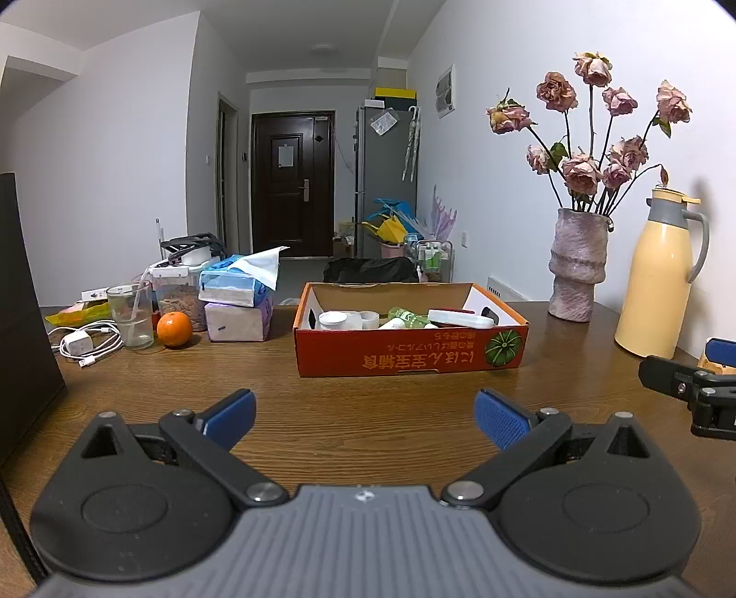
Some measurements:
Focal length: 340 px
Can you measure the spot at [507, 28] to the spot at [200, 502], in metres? 1.847 metres
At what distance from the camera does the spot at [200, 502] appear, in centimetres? 5.1 centimetres
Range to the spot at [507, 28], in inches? 43.9 inches
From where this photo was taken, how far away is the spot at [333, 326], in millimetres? 498 millimetres
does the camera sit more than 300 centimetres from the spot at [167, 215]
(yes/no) No
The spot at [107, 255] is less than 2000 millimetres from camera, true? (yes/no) No
